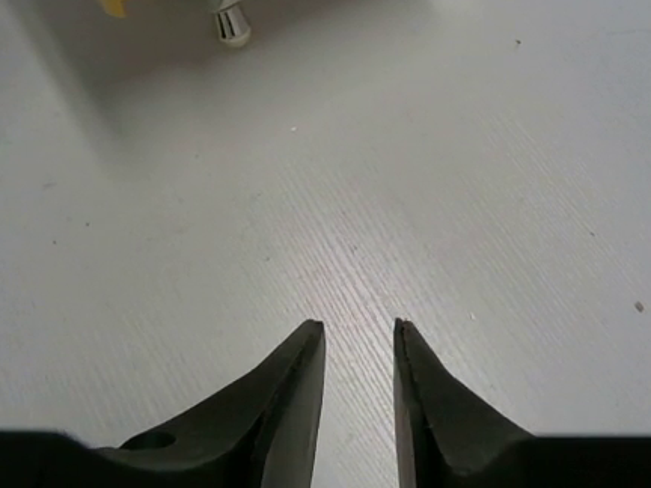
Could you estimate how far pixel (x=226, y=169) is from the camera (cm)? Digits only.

38

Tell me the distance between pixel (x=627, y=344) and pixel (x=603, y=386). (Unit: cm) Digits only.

3

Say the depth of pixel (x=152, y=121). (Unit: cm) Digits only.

39

